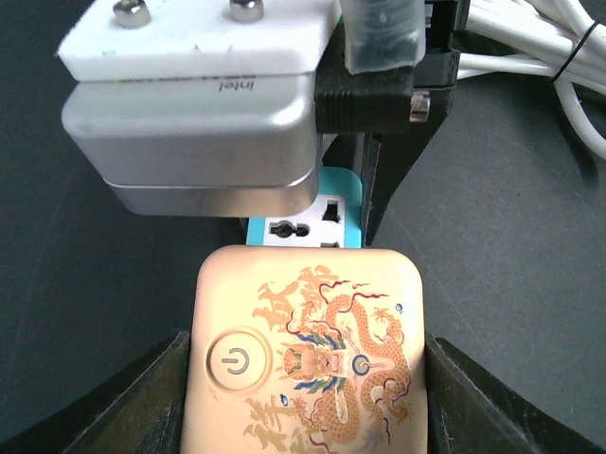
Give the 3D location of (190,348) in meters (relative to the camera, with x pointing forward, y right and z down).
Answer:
(0.092, -0.029, 0.032)

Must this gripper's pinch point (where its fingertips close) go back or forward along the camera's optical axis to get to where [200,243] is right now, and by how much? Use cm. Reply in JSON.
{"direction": "forward", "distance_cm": 9.4}

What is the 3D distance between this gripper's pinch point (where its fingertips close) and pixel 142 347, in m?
0.120

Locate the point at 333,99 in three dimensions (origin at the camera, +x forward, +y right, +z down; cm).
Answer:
(6.9, 0.5, -2.3)

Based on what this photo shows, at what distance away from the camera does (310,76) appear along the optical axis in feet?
0.221

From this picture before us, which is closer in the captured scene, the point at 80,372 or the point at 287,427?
the point at 287,427

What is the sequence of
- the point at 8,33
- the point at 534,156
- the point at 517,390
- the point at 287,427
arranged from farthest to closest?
the point at 8,33 > the point at 534,156 > the point at 517,390 > the point at 287,427

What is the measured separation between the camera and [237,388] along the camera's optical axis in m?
0.087

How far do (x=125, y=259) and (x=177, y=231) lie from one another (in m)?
0.030

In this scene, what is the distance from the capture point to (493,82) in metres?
0.204

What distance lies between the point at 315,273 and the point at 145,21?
0.213 ft

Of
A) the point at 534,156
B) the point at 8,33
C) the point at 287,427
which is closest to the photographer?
the point at 287,427

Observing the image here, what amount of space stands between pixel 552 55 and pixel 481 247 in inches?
3.88

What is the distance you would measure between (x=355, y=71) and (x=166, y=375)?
2.98 inches

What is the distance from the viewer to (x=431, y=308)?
0.597 feet

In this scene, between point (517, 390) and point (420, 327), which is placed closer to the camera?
point (420, 327)

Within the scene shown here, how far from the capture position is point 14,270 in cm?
18.8

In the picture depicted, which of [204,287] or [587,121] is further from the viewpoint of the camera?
[587,121]

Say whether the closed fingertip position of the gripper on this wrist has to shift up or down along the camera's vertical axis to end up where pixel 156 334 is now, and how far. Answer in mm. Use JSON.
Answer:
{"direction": "down", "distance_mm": 22}

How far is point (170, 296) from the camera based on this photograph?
185mm

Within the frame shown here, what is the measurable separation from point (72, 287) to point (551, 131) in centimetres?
26.5

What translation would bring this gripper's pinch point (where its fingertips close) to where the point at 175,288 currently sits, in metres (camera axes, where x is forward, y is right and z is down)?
(0.090, -0.066, 0.000)

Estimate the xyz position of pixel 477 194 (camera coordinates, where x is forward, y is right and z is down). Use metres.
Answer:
(0.193, 0.090, -0.015)

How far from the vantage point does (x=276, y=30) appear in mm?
65

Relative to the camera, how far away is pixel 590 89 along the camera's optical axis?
18.6 cm

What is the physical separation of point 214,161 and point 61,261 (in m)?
0.163

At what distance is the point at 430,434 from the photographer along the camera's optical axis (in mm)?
89
